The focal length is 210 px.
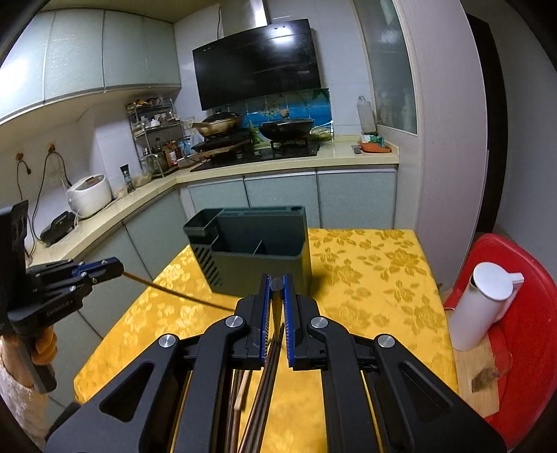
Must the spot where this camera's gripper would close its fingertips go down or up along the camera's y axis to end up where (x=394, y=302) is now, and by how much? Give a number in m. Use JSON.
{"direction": "down", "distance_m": 0.096}

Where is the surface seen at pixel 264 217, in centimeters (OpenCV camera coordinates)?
(-1.9, -1.7, 34.5)

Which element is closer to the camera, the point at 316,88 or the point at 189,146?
the point at 316,88

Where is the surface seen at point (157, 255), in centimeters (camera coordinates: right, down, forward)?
(-63.5, 14.3, 101.2)

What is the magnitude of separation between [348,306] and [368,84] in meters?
1.408

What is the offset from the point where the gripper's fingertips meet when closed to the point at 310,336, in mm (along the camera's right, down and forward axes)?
(11, 1, -61)

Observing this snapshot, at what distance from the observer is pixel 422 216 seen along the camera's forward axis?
65.8 cm

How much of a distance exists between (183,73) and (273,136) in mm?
1075

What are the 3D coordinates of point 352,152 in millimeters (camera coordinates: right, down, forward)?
(370, -371, 958)

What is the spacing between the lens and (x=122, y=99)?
3.201 ft

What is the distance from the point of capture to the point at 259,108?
4.437ft

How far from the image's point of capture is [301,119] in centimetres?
104.7

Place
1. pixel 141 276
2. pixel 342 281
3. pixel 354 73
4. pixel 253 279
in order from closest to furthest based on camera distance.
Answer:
pixel 253 279
pixel 342 281
pixel 141 276
pixel 354 73

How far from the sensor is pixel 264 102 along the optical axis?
4.345 feet

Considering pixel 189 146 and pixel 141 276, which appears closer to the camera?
pixel 141 276

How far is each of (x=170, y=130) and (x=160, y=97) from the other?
0.952ft

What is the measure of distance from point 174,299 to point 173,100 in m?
1.671

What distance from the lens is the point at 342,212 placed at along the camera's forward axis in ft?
3.352

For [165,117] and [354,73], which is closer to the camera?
[354,73]

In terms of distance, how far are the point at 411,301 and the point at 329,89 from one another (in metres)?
1.369

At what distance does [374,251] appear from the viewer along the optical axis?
0.466 m

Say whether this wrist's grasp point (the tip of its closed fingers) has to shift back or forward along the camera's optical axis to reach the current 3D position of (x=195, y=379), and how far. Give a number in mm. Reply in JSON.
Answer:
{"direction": "back", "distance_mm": 87}

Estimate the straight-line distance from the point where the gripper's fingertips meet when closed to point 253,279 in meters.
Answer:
0.251

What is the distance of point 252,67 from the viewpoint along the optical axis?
1090 mm

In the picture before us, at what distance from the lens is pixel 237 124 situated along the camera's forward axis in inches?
46.92

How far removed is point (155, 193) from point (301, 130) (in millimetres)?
853

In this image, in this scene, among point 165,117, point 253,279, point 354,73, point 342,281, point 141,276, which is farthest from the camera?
point 165,117
